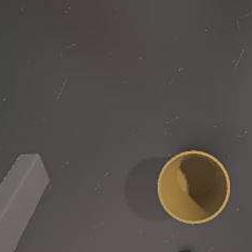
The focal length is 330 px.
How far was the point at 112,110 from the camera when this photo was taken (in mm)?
487

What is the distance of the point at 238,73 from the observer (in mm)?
439

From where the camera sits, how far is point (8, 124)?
0.526 metres

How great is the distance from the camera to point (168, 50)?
46.3 cm

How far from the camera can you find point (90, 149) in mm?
496

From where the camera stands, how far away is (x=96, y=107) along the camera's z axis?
0.492m

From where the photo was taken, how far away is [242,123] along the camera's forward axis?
0.440m
